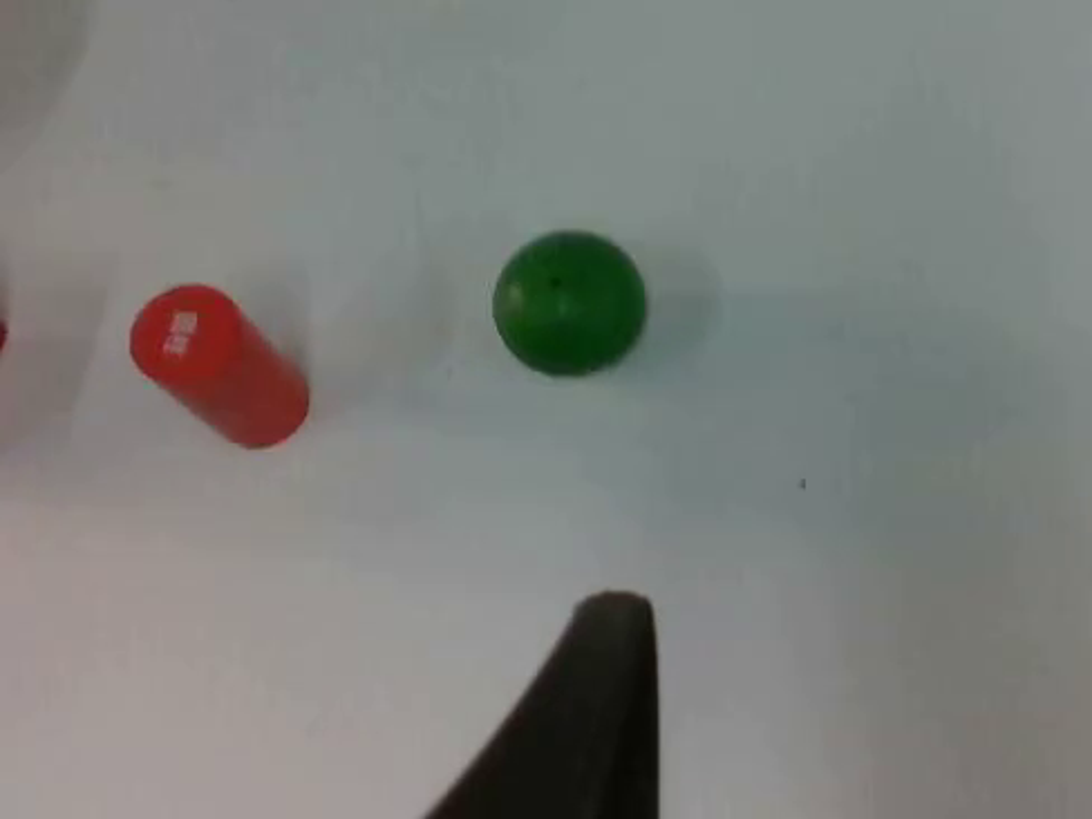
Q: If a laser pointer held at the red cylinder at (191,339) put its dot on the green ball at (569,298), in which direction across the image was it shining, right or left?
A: right
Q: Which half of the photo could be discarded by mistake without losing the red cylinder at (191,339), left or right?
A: right
